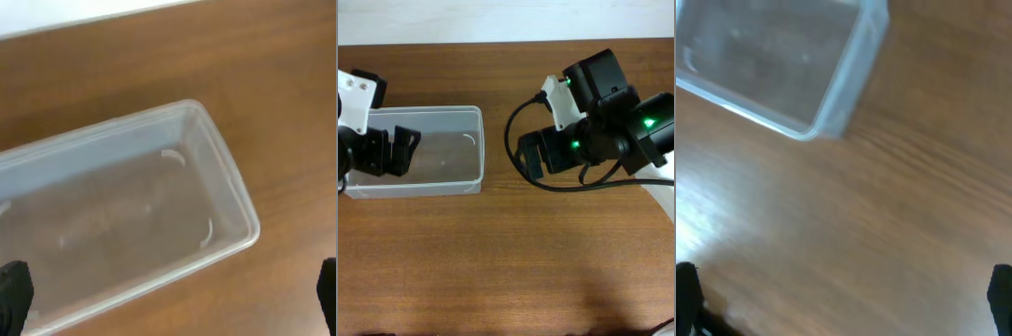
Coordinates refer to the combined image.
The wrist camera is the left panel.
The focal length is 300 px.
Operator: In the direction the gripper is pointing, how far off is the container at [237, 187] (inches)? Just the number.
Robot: 9.2
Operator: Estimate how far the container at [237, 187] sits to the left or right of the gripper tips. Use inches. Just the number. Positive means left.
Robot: -2.7
